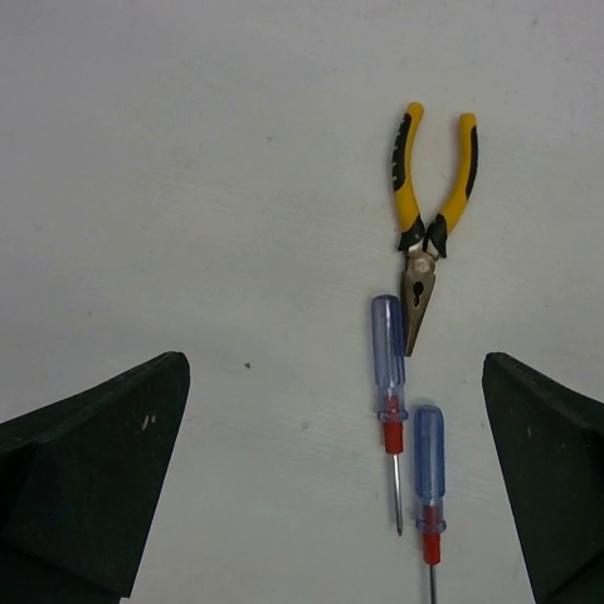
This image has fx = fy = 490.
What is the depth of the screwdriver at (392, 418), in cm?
32.0
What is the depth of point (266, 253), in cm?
31.6
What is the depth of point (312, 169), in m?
0.319
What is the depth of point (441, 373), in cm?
33.1
